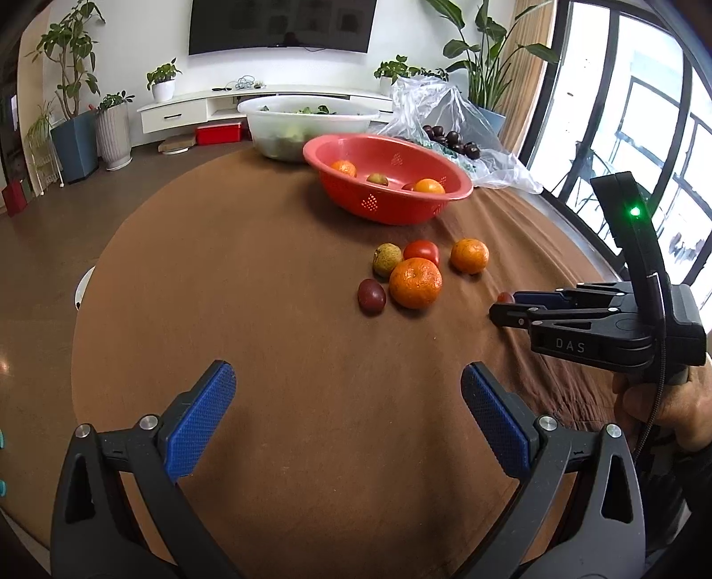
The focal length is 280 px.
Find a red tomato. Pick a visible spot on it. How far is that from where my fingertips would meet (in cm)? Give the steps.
Where the fingertips would meet: at (347, 357), depth: about 13.1 cm
Red tomato: at (421, 248), depth: about 22.1 cm
Ahead = object depth - fingertip depth = 22.1 - 13.1 = 9.0 cm
Right of the fingertips: about 6.1 cm
Down from the fingertips: about -6.6 cm
Total distance = sqrt(ahead^2 + right^2 + down^2) = sqrt(9.0^2 + 6.1^2 + (-6.6)^2) = 12.7 cm
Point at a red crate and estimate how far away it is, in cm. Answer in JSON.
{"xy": [228, 131], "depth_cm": 164.5}
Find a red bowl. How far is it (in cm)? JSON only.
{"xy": [404, 161], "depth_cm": 35.8}
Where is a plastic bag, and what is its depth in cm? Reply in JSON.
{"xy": [421, 101], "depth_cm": 38.4}
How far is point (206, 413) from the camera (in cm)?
7.9
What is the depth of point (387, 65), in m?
1.465
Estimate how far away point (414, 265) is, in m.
0.196
